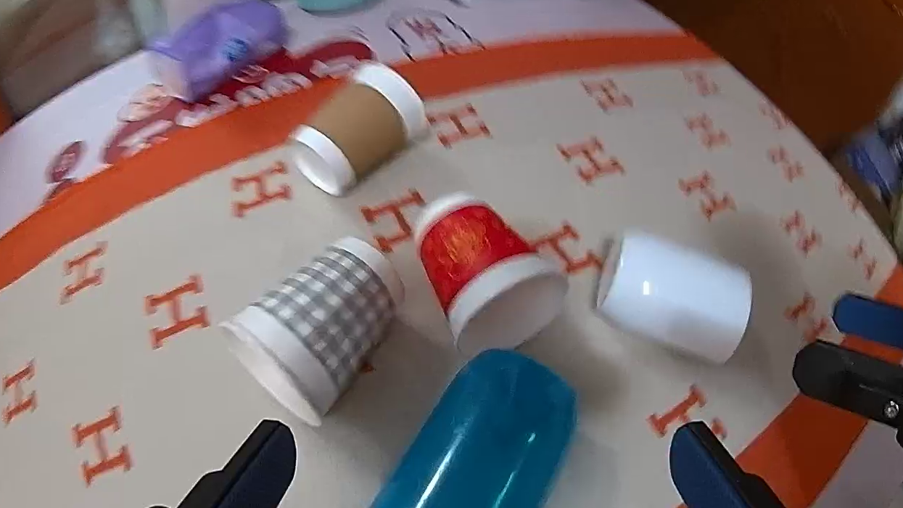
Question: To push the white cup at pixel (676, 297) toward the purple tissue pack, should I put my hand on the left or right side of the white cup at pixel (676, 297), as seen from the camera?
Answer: right

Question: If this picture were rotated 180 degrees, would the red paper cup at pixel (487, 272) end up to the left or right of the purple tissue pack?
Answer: left

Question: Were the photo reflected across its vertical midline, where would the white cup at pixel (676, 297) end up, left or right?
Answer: left

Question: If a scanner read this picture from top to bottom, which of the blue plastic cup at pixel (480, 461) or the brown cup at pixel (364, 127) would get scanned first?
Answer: the brown cup

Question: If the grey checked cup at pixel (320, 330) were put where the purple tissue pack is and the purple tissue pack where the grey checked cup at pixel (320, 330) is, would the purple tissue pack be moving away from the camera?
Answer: no

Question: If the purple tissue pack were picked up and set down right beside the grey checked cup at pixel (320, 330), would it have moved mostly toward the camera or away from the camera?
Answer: toward the camera

